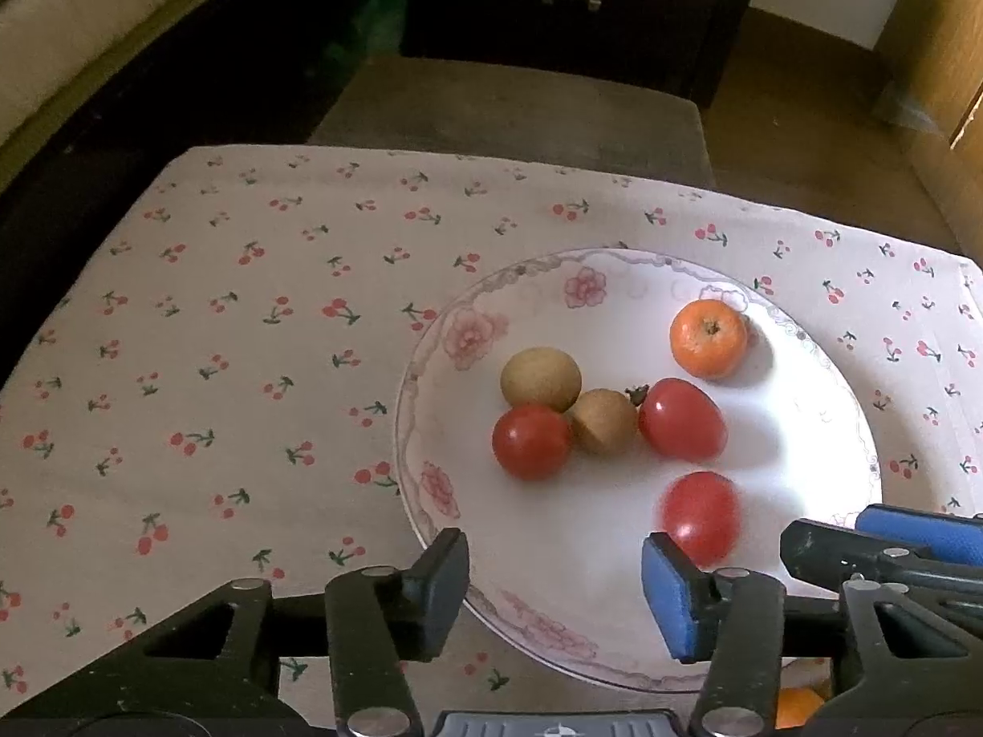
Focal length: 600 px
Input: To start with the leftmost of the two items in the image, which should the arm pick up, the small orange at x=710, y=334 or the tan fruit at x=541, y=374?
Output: the tan fruit
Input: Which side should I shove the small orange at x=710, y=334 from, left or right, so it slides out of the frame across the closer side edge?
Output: left
